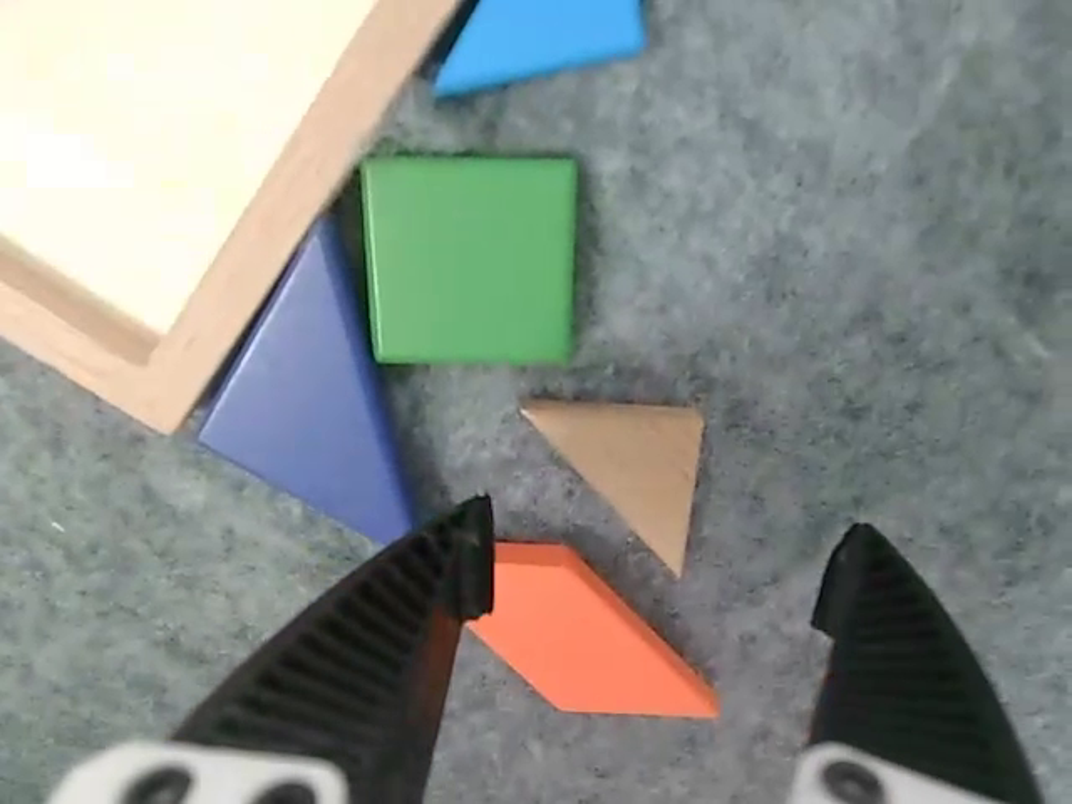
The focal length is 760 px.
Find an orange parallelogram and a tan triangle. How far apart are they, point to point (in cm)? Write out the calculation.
Orange parallelogram: at (588, 645), depth ≈ 15.7 cm
Tan triangle: at (628, 463), depth ≈ 14.7 cm
Offset in the image plane ≈ 3.9 cm
Depth offset = 15.7 - 14.7 = 1.0 cm
Straight-line distance = sqrt(offset in the image plane^2 + depth offset^2) = sqrt(3.9^2 + 1.0^2) = 4.0 cm
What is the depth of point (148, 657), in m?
0.165
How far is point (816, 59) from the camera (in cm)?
12.4
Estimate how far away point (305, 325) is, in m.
0.133
